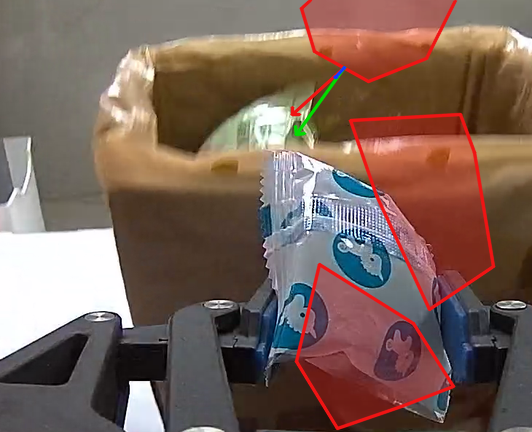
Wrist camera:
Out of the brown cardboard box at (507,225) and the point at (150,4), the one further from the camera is the point at (150,4).
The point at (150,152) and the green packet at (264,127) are 13.5 centimeters apart.
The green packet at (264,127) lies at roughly 34.2 centimeters from the camera.
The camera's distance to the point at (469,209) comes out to 23.6 centimeters.
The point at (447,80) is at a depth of 41.8 centimeters.
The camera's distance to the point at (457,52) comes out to 40.9 centimeters.
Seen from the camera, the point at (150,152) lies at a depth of 21.8 centimeters.
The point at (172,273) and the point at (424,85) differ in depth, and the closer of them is the point at (172,273).
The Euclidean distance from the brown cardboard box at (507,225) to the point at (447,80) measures 20.8 centimeters.
